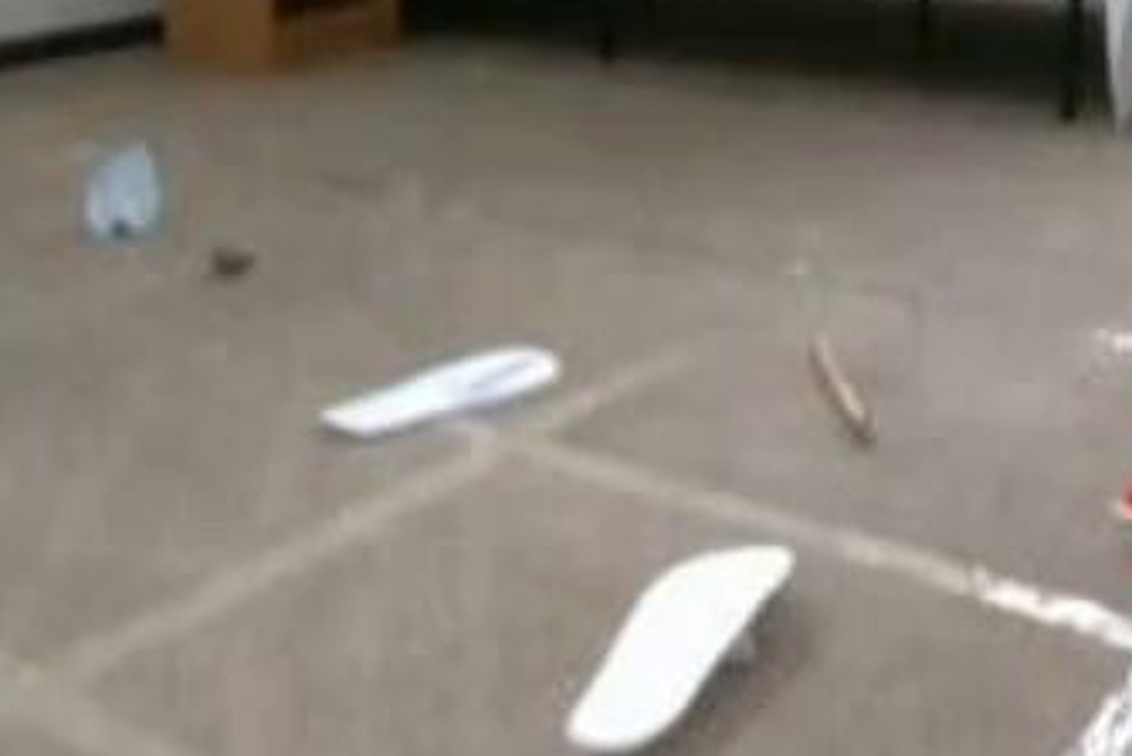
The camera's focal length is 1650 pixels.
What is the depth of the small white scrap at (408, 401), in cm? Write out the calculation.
Actual span ≈ 24.5 cm
Edges: (327, 424), (556, 361)
Span in the image = √((556 − 327)² + (424 − 361)²) = 238 px
Distance = focal length × actual span / span in the image = 1650 × 24.5 / 238 = 169.9 cm
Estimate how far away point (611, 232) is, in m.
2.17
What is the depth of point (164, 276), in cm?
202.6
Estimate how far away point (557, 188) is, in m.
2.37
